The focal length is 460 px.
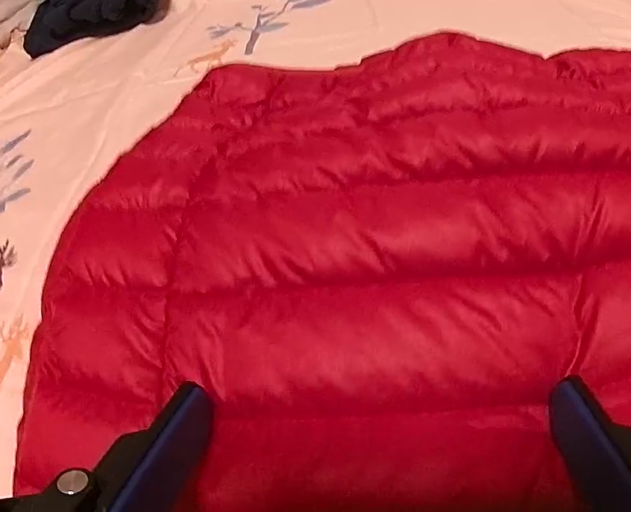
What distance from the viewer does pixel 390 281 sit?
0.12 meters

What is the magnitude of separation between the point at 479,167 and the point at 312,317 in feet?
0.22

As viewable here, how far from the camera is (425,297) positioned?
0.370 feet

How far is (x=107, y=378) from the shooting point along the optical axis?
0.409 feet

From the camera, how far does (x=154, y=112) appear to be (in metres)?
0.38

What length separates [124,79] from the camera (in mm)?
450

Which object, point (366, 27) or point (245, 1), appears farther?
point (245, 1)

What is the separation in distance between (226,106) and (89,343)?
0.503 feet

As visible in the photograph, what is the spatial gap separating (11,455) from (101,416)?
0.11 metres

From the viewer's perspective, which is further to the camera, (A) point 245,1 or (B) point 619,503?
(A) point 245,1

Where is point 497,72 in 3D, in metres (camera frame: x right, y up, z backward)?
(0.074, 0.078, -0.172)

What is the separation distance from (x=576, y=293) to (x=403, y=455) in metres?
0.06

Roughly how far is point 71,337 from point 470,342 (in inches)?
4.83

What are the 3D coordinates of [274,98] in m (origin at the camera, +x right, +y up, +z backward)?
(-0.024, 0.085, -0.241)

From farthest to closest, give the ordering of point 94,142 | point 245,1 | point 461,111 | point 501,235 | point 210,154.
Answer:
point 245,1 → point 94,142 → point 210,154 → point 461,111 → point 501,235

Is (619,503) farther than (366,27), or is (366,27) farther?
(366,27)

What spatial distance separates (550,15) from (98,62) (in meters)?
0.57

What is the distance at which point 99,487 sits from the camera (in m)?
0.07

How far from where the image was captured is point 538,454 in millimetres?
91

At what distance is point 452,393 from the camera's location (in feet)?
0.34

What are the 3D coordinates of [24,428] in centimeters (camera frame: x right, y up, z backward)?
(-9.7, -5.5, -12.1)

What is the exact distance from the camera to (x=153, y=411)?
116 millimetres

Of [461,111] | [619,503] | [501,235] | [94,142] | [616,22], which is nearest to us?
[619,503]
